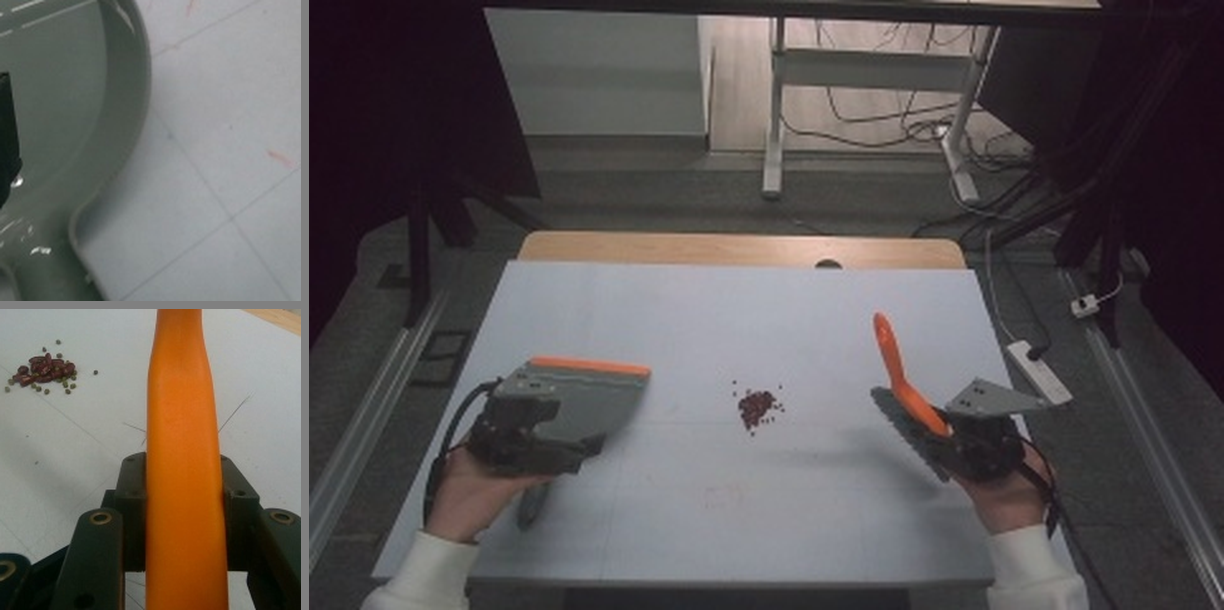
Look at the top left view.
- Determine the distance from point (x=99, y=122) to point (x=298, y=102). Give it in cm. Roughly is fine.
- About 11 cm.
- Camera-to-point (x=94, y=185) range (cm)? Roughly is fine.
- About 18 cm.
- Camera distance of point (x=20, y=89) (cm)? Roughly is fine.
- About 19 cm.
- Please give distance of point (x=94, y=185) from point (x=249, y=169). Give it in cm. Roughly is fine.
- About 8 cm.
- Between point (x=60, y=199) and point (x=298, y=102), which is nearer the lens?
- Point (x=60, y=199).
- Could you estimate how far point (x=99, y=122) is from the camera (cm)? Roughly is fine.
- About 19 cm.
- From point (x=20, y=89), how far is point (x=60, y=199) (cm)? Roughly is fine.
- About 6 cm.
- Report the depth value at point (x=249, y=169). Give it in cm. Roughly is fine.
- About 19 cm.
